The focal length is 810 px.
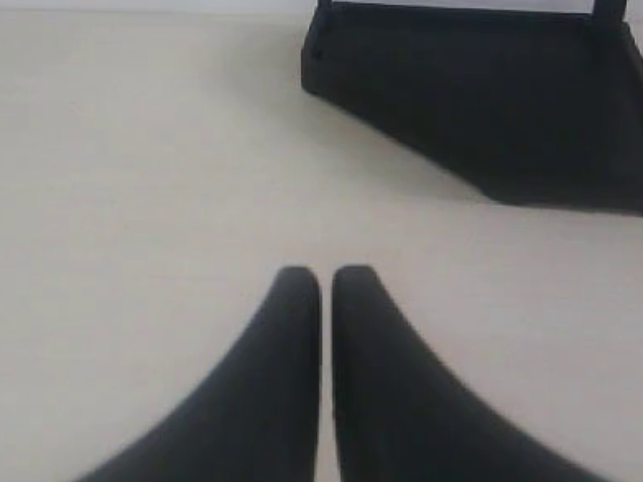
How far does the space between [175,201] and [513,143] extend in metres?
0.203

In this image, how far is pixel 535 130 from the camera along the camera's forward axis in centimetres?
49.4

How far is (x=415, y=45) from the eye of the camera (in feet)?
1.951

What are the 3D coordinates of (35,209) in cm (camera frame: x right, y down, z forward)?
(-16.2, -1.8, 46.4)

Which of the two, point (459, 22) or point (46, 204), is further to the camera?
point (459, 22)

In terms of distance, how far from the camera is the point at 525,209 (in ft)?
1.503

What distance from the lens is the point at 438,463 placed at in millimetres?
68

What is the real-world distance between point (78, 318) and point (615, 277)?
265 millimetres

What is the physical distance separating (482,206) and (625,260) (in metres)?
0.081

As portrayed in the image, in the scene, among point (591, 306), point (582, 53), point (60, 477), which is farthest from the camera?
point (582, 53)

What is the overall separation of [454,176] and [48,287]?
0.768 ft

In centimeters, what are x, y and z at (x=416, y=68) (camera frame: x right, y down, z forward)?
(6.8, -12.2, 56.2)

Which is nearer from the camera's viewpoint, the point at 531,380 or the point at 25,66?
the point at 531,380

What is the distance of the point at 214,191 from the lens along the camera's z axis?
47.4cm

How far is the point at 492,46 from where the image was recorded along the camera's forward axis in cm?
59.2

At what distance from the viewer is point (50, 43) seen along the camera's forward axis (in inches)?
24.97

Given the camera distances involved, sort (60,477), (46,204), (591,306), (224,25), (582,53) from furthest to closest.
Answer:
(224,25) → (582,53) → (46,204) → (591,306) → (60,477)

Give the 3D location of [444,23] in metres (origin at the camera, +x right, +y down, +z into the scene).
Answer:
(0.097, -0.171, 0.623)

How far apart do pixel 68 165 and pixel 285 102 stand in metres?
0.151

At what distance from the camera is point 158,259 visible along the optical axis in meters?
0.428

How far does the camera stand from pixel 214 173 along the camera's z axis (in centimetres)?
48.9

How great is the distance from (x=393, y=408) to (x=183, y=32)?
24.09 inches

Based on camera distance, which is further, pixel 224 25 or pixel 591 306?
pixel 224 25
